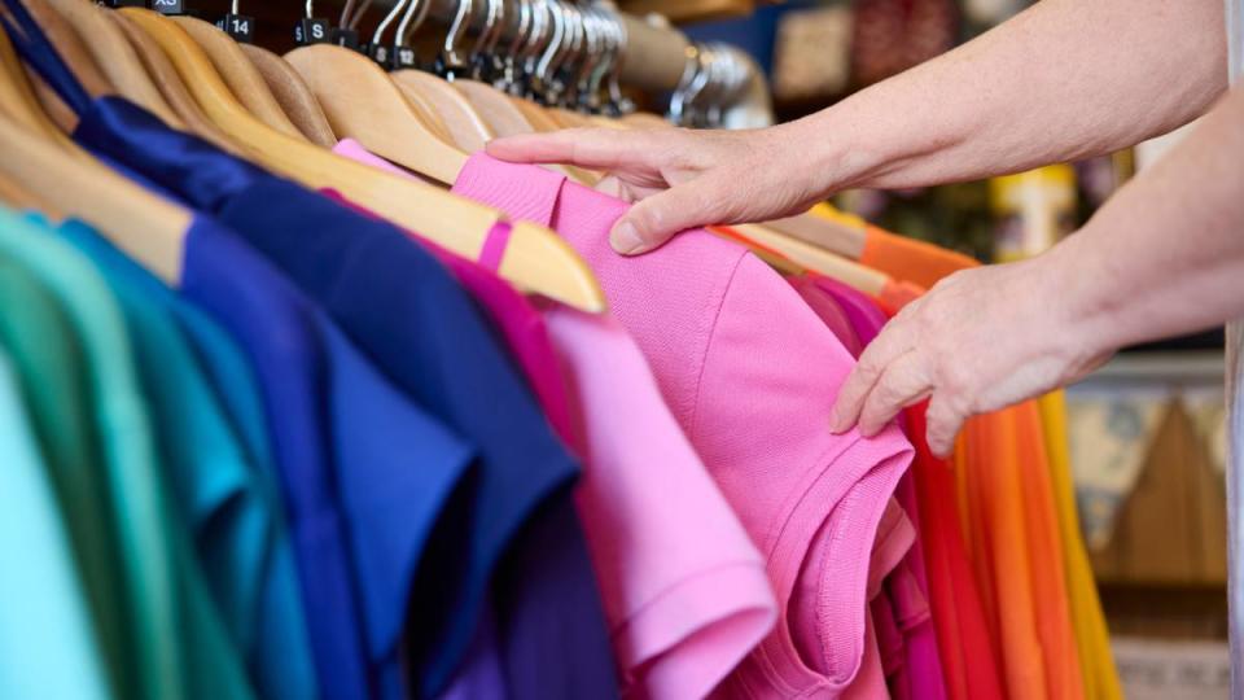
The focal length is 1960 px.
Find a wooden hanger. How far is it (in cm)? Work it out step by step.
Position in the image: (382, 191)
Endpoints: (122, 12), (604, 307)
Apparent span = √((604 − 122)² + (307 − 12)²) = 565 px
Real span ≈ 26.0 cm
Distance from the camera = focal length × real span / apparent span = 1960 × 26.0 / 565 = 90.2 cm
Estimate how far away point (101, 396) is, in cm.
73.3
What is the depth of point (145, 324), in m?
0.763
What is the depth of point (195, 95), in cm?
100.5
